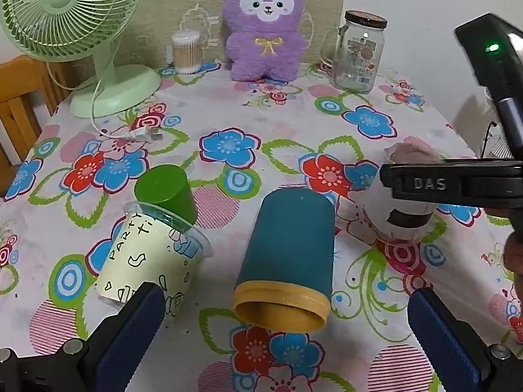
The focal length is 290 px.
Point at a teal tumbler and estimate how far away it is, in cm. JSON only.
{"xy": [289, 252], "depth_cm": 19.4}
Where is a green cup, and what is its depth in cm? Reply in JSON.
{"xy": [165, 190], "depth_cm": 23.3}
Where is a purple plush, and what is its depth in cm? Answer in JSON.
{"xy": [264, 21], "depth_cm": 41.1}
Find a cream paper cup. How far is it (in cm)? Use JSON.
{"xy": [149, 259], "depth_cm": 17.1}
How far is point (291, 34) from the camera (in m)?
0.440
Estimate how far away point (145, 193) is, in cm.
23.0
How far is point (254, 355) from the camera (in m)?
0.194
